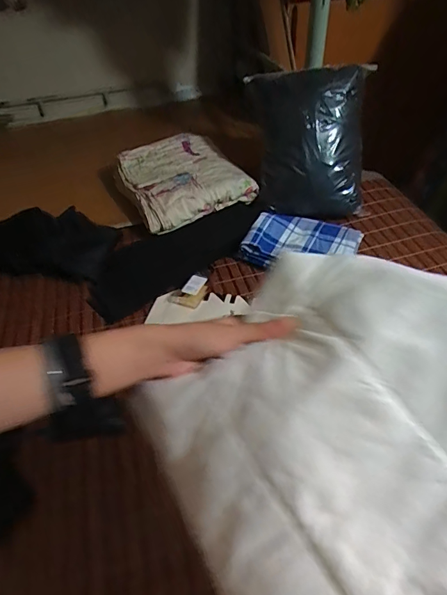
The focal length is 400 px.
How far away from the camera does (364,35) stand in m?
1.071

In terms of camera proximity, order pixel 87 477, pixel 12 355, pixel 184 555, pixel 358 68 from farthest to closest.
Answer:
pixel 358 68 → pixel 87 477 → pixel 184 555 → pixel 12 355

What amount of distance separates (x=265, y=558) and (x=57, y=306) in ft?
2.745

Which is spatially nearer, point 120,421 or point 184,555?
point 120,421

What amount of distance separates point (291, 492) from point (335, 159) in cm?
91.0

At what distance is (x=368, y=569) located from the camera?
0.287 meters

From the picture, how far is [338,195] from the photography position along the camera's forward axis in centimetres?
106.3

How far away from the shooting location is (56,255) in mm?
1142

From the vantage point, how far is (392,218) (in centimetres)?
110.6

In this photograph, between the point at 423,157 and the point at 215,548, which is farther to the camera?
the point at 423,157

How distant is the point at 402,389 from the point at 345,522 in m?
0.110

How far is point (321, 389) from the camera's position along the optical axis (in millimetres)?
331

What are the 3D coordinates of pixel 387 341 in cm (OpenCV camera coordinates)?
(13.4, 3.6, 33.0)

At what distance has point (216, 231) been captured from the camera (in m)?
1.156

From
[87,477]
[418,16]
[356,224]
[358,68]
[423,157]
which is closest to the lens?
[87,477]

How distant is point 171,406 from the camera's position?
15.38 inches

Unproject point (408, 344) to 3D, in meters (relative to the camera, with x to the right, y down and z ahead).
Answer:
(0.149, 0.038, 0.325)

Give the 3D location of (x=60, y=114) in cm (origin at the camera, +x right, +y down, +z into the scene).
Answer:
(-69.4, -78.1, 171.1)

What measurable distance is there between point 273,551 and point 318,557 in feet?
0.113

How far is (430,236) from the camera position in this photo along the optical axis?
103.2 cm

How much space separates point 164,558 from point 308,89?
3.339 ft

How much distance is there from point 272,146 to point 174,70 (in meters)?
0.808

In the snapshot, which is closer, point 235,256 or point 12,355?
point 12,355
